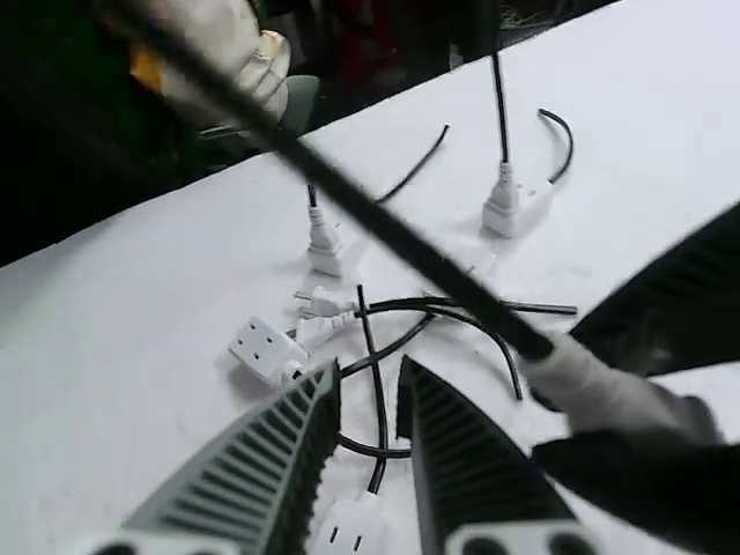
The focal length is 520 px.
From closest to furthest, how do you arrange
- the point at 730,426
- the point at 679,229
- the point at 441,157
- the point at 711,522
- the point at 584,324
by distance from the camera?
the point at 711,522 → the point at 584,324 → the point at 730,426 → the point at 679,229 → the point at 441,157

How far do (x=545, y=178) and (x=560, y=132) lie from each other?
52 mm

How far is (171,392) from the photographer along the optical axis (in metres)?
0.30

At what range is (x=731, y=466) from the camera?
0.07m

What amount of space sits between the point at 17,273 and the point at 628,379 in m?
0.42

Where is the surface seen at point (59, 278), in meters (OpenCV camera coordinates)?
(-0.209, 0.005, 0.370)

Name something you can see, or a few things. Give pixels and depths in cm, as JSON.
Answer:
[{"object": "small white socket", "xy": [347, 526], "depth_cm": 23.6}, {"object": "white two-prong plug", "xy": [590, 387], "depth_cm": 7.2}]

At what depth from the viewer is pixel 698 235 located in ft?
0.28

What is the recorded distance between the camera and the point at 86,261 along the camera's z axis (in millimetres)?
374

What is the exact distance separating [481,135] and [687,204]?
5.60 inches

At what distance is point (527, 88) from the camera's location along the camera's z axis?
1.372 feet

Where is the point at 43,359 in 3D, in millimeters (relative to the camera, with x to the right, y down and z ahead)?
(-198, 55, 331)

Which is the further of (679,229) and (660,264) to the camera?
(679,229)

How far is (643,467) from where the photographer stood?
0.07 metres

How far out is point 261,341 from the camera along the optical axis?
288mm

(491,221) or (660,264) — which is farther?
(491,221)

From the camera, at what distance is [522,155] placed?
371 mm

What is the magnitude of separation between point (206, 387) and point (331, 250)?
109 millimetres
